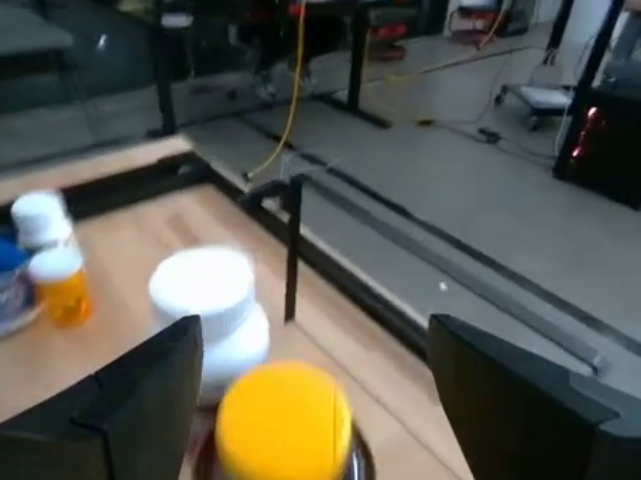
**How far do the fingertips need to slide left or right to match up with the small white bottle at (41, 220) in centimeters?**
left 23.2

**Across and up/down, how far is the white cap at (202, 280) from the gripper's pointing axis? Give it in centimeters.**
left 4.7, then down 3.2

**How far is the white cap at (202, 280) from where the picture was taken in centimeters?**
21.7

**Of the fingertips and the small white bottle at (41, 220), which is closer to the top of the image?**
the small white bottle at (41, 220)

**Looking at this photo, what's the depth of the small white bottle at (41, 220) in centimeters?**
42.3

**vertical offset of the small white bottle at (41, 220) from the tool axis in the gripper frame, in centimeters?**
down 6.3

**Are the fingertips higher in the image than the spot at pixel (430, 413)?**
yes

